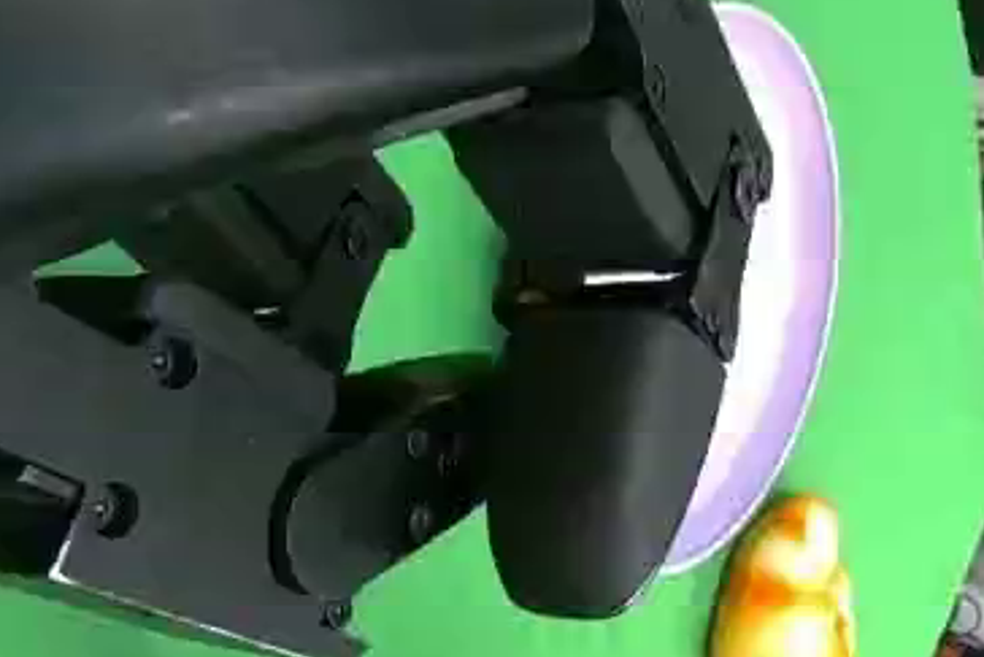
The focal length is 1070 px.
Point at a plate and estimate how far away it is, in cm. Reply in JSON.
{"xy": [801, 279], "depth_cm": 44.4}
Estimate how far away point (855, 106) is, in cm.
50.6
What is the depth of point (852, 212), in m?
0.525
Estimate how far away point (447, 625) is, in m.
0.315
